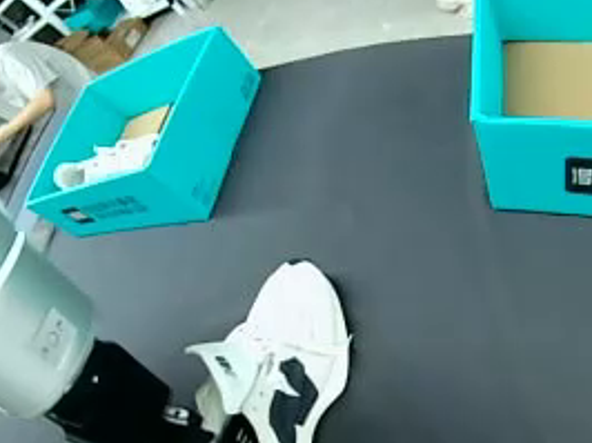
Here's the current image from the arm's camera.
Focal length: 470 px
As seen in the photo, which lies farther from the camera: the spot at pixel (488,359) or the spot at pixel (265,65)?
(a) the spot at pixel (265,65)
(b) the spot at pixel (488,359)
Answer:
a
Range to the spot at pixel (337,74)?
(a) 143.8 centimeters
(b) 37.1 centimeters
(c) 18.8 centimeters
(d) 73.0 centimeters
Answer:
d
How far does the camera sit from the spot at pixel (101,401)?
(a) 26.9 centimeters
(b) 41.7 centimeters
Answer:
a
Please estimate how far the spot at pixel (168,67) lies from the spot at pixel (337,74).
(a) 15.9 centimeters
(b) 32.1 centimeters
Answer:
b
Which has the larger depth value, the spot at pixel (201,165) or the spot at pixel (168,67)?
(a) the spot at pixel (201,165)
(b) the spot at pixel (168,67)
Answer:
b
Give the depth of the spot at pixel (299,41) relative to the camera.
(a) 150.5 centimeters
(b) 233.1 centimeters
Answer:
b
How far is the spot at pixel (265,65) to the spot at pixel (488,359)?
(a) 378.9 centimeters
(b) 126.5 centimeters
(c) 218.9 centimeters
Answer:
c
